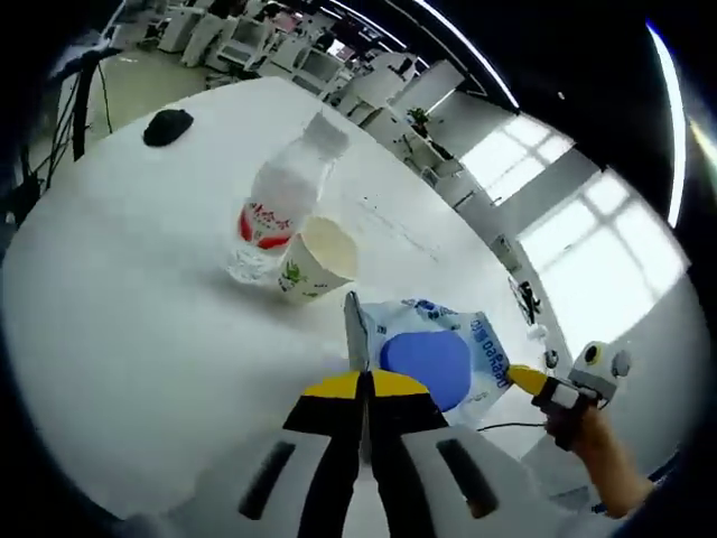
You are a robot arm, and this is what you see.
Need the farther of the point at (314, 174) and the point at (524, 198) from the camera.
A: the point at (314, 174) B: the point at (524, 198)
B
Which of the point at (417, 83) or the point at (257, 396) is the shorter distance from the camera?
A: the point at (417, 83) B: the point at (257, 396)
B
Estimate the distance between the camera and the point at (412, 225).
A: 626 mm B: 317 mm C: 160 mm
A
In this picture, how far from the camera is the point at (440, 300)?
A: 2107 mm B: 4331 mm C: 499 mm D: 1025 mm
C
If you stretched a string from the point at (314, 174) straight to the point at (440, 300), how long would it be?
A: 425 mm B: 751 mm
A
